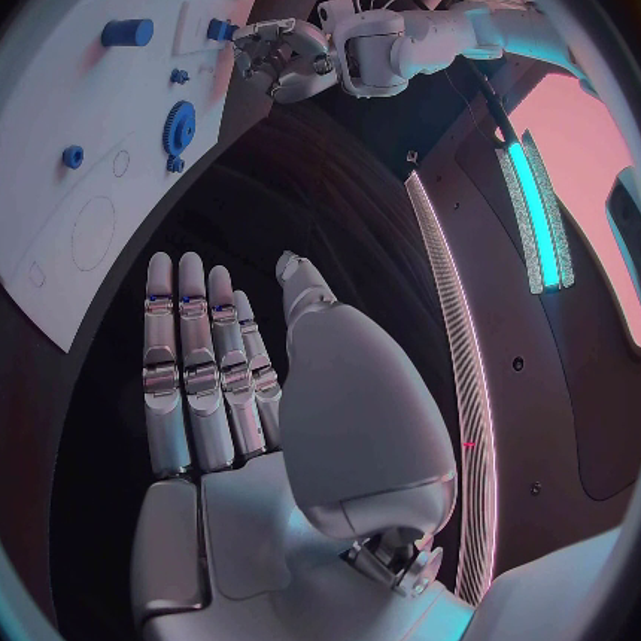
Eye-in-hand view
| measured depth of the point at column 170, row 151 | 18 cm |
| measured depth of the point at column 227, row 125 | 35 cm |
| measured depth of the point at column 143, row 169 | 15 cm |
| measured depth of the point at column 157, row 170 | 18 cm |
| 3D dist the point at column 170, row 151 to the point at column 143, row 169 | 4 cm |
| Euclidean the point at column 157, row 170–the point at column 227, row 125 | 27 cm |
